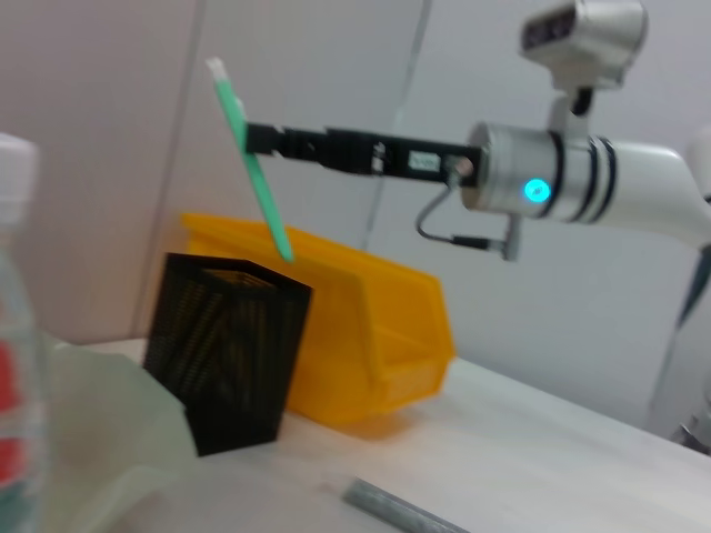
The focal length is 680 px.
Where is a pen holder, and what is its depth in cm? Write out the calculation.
Pixel: (230, 315)
Opposite edges: (149, 341), (291, 373)
Apparent span = √((291 - 149)² + (373 - 341)²) = 146 px
True span ≈ 9.4 cm
Distance = focal length × true span / apparent span = 680 × 9.4 / 146 = 43.8 cm
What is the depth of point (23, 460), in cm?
16.0
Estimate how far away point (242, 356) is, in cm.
41.7
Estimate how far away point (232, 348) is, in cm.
40.9
